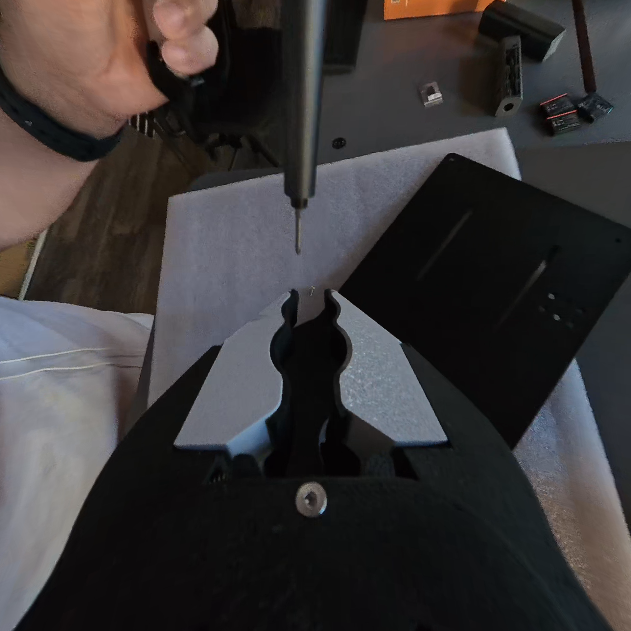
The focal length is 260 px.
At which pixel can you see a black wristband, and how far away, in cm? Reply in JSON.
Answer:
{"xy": [58, 136], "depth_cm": 16.9}

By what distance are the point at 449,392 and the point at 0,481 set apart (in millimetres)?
252

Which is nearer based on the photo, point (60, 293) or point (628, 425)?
point (628, 425)

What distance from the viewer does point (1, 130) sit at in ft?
0.569

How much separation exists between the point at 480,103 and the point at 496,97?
3.1cm

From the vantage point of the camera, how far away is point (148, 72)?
157mm

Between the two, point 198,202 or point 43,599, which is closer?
point 43,599

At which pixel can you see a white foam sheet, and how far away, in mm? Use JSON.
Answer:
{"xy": [222, 245], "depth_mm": 218}

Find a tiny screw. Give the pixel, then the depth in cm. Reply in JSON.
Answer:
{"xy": [311, 291], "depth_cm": 19.3}

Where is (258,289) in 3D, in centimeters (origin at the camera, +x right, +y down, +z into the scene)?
(-4.4, -2.0, 20.2)

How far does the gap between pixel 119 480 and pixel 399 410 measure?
6.7 centimetres

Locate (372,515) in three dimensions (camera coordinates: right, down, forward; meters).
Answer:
(0.010, 0.036, 0.048)

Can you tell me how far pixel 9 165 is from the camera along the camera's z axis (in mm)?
191

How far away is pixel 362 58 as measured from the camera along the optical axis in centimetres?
70.0

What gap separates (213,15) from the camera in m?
0.155

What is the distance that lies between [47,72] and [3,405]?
0.200m

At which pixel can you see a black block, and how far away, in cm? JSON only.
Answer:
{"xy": [522, 29], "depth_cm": 58.0}

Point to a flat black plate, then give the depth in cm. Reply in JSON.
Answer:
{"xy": [478, 290], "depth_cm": 16.6}

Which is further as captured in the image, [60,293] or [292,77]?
[60,293]

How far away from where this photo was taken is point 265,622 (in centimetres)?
3.7

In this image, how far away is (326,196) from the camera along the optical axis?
210 mm

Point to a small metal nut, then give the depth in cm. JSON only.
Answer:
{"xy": [431, 93], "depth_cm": 63.2}

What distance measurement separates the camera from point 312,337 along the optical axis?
176 millimetres
